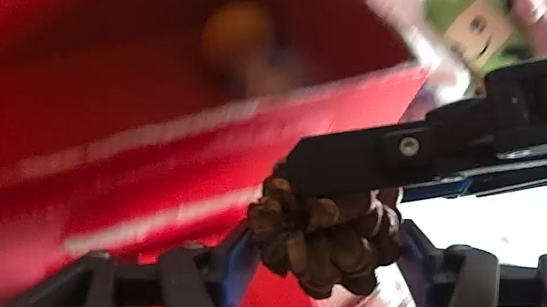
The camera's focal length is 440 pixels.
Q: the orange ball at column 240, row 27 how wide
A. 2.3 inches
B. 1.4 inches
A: A.
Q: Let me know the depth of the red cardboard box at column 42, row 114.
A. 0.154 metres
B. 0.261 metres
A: B.
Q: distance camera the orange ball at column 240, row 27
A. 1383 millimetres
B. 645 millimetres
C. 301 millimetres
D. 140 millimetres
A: C.
